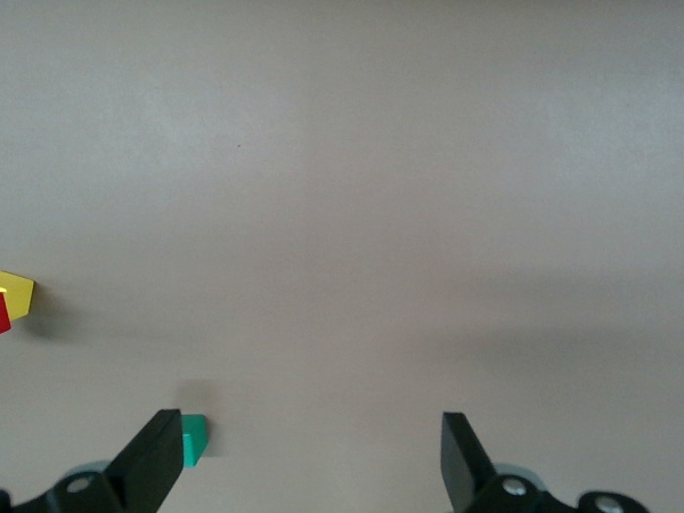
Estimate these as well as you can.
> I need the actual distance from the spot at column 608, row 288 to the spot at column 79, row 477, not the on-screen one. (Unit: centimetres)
~60.6 cm
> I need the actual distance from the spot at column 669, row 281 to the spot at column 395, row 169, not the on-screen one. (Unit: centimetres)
~38.3 cm
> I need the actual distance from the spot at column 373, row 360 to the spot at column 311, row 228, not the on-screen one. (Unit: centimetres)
~19.5 cm
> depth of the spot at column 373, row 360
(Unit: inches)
Its depth is about 23.3 in.
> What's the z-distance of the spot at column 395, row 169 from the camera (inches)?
Roughly 21.6 in from the viewpoint.
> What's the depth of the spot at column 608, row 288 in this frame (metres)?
0.563 m or so.
